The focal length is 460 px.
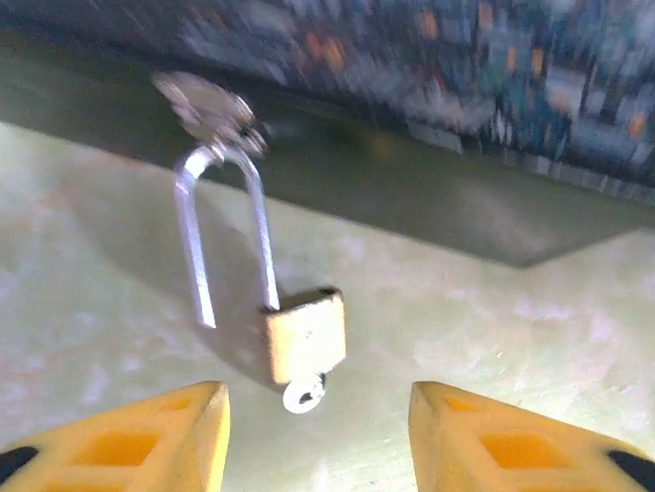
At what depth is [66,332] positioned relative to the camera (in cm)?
16.7

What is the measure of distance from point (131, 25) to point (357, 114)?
0.182ft

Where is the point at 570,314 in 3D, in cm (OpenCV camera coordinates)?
(9.3, 2.6, 17.8)

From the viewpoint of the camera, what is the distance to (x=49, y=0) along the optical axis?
3.96 inches

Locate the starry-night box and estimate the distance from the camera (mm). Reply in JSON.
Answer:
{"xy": [430, 38], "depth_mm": 103}

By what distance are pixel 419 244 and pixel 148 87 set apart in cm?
11.5

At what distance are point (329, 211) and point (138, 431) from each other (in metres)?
0.119

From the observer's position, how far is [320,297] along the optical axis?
0.540ft

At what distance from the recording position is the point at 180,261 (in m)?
0.175

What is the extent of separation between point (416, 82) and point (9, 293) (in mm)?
166

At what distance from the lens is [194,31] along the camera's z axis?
10.0cm

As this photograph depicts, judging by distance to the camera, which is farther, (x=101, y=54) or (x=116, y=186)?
(x=116, y=186)

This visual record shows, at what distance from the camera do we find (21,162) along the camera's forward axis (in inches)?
7.08

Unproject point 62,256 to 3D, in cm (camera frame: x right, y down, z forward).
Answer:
(-10.3, 0.4, 17.3)

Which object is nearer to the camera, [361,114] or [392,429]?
[361,114]

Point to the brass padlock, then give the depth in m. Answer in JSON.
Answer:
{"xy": [304, 335], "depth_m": 0.152}

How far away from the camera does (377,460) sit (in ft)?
0.535

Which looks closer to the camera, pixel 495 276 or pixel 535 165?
pixel 535 165

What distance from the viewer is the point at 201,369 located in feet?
0.547
